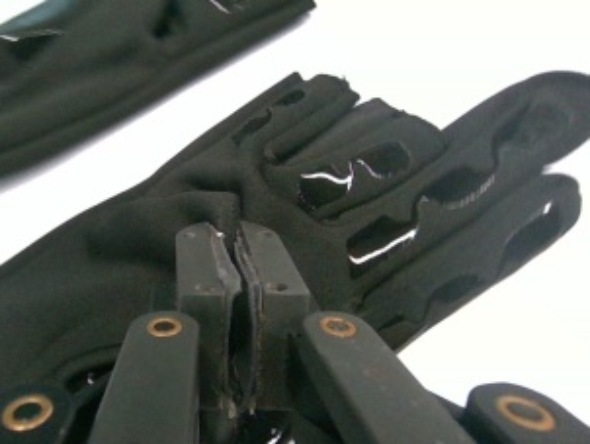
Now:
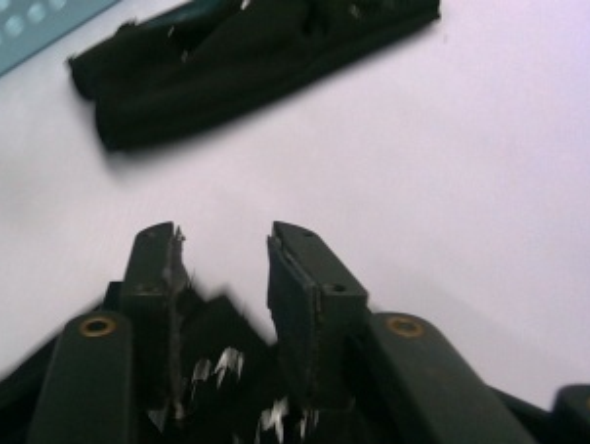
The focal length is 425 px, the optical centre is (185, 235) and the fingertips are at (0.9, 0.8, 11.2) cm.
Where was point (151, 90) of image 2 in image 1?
out of view
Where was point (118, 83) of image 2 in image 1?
out of view
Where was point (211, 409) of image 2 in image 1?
out of view
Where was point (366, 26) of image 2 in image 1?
[229, 22]
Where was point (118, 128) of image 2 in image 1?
out of view
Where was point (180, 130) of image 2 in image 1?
[14, 162]
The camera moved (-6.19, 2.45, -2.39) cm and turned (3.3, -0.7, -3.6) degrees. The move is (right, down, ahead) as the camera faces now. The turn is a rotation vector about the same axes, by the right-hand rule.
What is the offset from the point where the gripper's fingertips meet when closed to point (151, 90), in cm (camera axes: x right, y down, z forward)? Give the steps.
Match in image 1: out of view, so can't triangulate
Estimated depth ≈ 20.0 cm
Right of the camera = (x - centre x) · depth / focal length = (151 - 185) · 20.0 / 425 = -1.6 cm
Down from the camera = (y - centre y) · depth / focal length = (90 - 235) · 20.0 / 425 = -6.8 cm
Offset = (right, down, depth) - fingertips = (-1.6, -6.8, 20.0) - (0.9, 0.8, 11.2) = (-2.5, -7.6, 8.8) cm
Would closing now pinch that exact spot? no
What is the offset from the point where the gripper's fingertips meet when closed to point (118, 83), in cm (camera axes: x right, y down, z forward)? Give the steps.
Match in image 1: out of view, so can't triangulate
Estimated depth ≈ 20.3 cm
Right of the camera = (x - centre x) · depth / focal length = (118 - 185) · 20.3 / 425 = -3.2 cm
Down from the camera = (y - centre y) · depth / focal length = (83 - 235) · 20.3 / 425 = -7.3 cm
Offset = (right, down, depth) - fingertips = (-3.2, -7.3, 20.3) - (0.9, 0.8, 11.2) = (-4.1, -8.1, 9.1) cm
Would closing now pinch that exact spot? no
